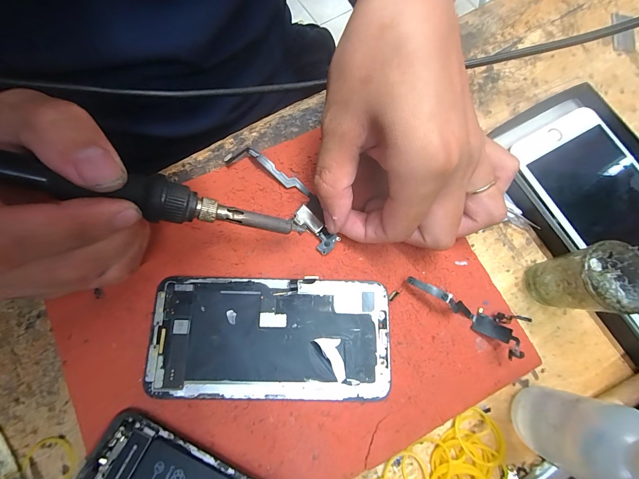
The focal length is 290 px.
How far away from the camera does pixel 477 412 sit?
0.561 feet

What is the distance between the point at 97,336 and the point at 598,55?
1.386ft

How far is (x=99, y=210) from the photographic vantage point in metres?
0.116

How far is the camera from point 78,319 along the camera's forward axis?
0.567 ft

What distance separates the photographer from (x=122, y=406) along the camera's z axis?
0.532 ft

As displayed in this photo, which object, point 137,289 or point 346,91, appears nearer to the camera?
point 346,91

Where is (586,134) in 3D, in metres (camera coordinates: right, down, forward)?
(0.199, -0.079, 0.216)

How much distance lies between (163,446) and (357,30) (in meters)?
0.228

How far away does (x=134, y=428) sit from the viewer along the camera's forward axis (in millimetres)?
156

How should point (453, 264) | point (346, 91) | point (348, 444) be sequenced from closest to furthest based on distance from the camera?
point (346, 91) < point (348, 444) < point (453, 264)

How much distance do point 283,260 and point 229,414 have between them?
0.093m

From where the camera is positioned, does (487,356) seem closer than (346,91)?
No

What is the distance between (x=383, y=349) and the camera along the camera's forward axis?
6.81 inches

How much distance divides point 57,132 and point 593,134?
0.319 m

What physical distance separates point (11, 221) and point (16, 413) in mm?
144

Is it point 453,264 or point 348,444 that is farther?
point 453,264

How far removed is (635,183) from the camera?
20.3 centimetres

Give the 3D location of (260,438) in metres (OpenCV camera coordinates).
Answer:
(-0.033, 0.111, 0.162)

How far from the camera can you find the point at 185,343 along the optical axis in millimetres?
170

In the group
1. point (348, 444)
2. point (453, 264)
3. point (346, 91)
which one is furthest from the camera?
point (453, 264)

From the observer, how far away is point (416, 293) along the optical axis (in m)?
0.184

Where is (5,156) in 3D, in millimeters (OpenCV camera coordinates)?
(-122, -33, 113)

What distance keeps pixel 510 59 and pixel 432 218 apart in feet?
0.601
